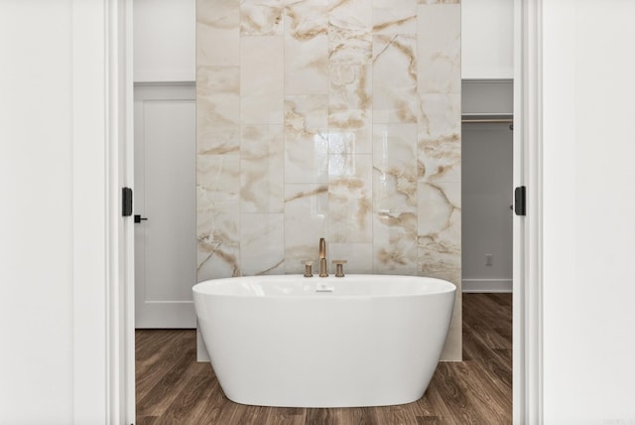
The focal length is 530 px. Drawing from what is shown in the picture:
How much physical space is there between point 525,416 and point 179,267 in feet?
11.0

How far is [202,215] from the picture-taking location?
3.38 metres

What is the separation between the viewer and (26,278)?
1.24m

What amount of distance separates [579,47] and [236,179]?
2383mm

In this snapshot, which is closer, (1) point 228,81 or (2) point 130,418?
(2) point 130,418

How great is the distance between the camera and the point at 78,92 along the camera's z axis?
1337mm

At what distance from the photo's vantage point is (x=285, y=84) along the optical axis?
3357 millimetres

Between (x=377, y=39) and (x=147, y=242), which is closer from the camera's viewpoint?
(x=377, y=39)

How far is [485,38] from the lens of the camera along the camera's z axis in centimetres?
425

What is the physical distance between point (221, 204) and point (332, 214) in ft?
2.34

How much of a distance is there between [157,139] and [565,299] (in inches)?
143

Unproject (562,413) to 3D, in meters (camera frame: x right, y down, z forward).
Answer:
(0.61, 0.50, 1.33)

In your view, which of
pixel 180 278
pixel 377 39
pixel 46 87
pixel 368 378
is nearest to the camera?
pixel 46 87

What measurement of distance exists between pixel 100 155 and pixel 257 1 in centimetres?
234

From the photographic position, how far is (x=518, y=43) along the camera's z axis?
142 cm

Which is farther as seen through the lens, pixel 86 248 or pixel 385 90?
pixel 385 90

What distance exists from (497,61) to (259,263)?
2.54 meters

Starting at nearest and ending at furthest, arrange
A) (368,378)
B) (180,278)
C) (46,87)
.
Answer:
(46,87), (368,378), (180,278)

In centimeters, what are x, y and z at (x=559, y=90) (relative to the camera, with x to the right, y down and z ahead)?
(59, -30, 130)

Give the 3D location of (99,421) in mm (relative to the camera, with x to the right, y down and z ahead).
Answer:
(-563, 540, 1365)

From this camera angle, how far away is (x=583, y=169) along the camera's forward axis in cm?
129

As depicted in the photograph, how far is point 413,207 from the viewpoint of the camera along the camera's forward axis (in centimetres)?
336

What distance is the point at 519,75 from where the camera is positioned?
142cm
